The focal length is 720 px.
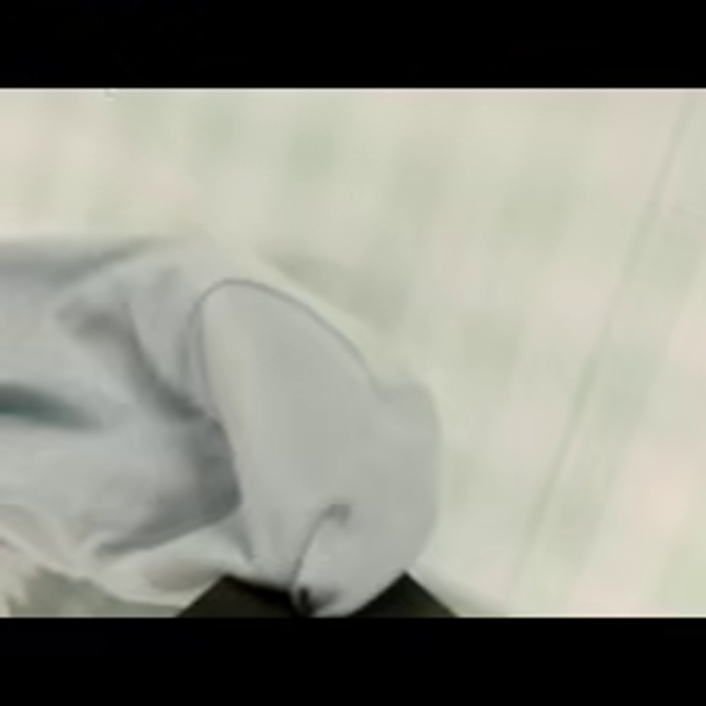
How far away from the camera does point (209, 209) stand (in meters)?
0.500

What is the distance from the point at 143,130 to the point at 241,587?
1.489ft

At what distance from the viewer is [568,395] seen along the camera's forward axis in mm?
427

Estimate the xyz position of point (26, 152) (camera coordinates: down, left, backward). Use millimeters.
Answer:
(-188, 219, -567)

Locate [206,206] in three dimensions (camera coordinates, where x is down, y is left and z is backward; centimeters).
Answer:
(-12.9, 6.9, -50.0)

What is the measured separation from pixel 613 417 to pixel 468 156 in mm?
177

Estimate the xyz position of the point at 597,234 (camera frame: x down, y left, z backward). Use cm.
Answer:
(-9.0, -16.6, -41.4)

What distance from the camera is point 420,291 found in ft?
1.483

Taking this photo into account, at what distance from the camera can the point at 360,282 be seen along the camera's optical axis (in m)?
0.464

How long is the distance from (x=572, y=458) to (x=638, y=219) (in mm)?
141

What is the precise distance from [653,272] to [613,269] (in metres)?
0.021

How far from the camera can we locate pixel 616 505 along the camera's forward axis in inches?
16.44

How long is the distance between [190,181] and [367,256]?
0.465ft

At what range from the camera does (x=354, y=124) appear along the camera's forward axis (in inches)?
18.06

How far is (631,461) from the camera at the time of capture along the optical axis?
0.415 metres

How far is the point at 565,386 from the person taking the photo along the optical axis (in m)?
0.427

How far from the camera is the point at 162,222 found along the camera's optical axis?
20.28 inches

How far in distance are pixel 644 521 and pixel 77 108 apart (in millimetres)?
483
